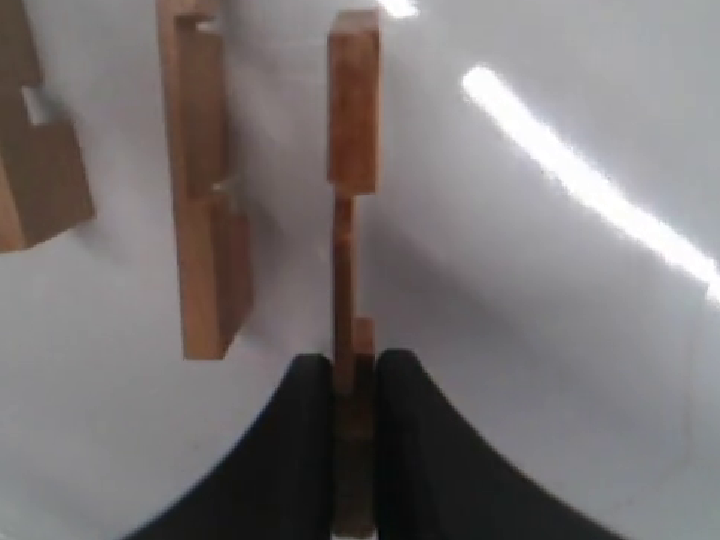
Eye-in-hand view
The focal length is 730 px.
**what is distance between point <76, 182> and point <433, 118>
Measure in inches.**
Best guess: 2.5 in.

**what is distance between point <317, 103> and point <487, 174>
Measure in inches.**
Best guess: 1.3 in.

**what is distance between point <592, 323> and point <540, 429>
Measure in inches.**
Best guess: 0.9 in.

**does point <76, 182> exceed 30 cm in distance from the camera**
No.

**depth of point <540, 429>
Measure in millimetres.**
I'd say 143 mm.

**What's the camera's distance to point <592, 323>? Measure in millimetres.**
Looks like 138 mm.

